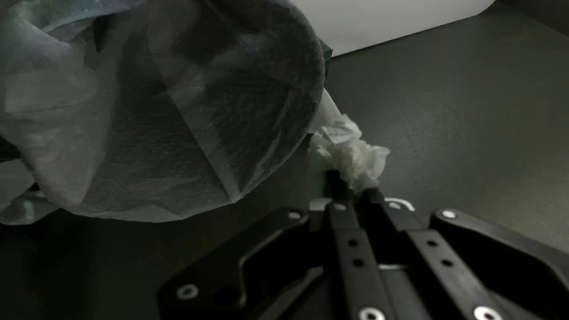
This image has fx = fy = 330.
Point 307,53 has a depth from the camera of three hundred twenty-six millimetres.
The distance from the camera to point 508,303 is seventy-seven millimetres.
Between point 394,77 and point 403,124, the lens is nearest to point 403,124.
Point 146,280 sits four hundred one millimetres from the camera.
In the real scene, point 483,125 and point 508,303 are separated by six hundred twenty-four millimetres, point to point.
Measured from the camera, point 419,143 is five hundred seventy-three millimetres away.
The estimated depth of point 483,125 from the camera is six hundred seven millimetres.
